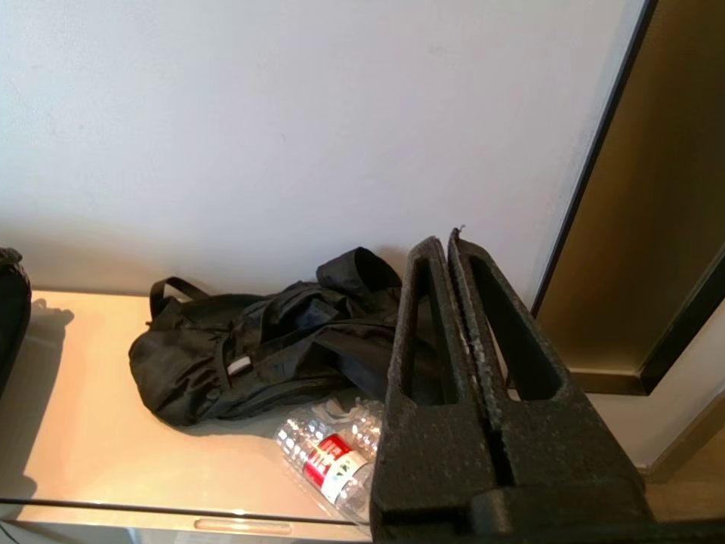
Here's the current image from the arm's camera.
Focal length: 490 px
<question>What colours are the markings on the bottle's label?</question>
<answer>red and white</answer>
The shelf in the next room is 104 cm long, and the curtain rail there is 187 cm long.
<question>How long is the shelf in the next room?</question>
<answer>104 cm</answer>
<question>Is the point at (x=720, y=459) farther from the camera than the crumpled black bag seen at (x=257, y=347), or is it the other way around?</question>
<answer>The point at (x=720, y=459).</answer>
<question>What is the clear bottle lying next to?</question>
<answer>a black bag</answer>
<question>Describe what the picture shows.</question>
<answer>A black gripper reaches over a pale surface against a white wall, where a crumpled black bag lies beside a clear plastic bottle with a red and white label.</answer>
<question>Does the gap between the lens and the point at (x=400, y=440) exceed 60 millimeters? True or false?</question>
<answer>True.</answer>
